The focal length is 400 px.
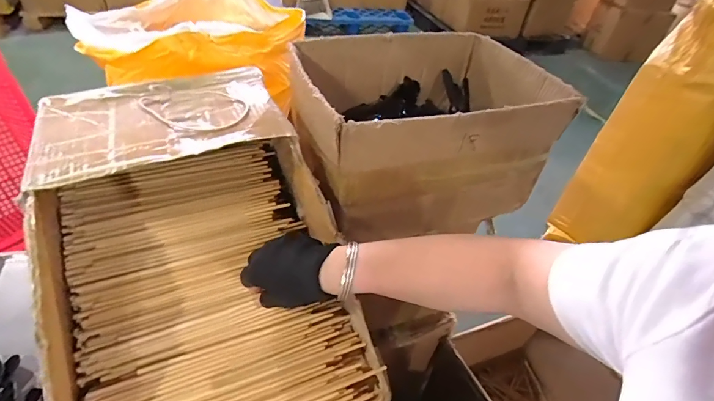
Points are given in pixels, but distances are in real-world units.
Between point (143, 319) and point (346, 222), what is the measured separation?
10.71 inches

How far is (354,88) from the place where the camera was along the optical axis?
725 mm

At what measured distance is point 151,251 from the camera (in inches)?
18.89

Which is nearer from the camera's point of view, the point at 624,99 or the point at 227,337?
the point at 227,337

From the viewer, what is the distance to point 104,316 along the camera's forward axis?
433 mm

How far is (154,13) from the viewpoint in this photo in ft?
2.776

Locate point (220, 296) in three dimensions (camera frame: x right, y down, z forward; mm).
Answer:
(-165, 116, 482)

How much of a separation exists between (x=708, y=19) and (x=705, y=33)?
3.4 centimetres

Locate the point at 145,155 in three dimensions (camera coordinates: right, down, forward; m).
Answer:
(-0.242, -0.051, 0.453)

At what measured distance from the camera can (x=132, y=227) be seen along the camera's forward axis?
1.578ft

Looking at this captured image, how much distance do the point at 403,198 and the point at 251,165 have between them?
225mm

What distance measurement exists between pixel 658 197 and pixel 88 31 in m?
1.732

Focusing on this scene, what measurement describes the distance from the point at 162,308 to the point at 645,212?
1634 millimetres

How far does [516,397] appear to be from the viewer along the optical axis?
107.4 cm

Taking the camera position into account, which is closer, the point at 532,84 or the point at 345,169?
the point at 345,169

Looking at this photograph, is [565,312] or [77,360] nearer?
[565,312]

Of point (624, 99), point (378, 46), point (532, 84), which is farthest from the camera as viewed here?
point (624, 99)

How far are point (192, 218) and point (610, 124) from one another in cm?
133.7

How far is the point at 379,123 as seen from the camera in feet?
1.497

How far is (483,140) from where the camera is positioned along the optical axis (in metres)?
0.525

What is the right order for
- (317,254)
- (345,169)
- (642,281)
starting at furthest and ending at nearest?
1. (345,169)
2. (317,254)
3. (642,281)

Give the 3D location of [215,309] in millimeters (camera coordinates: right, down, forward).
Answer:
(-169, 131, 475)

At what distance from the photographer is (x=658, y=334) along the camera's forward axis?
8.61 inches
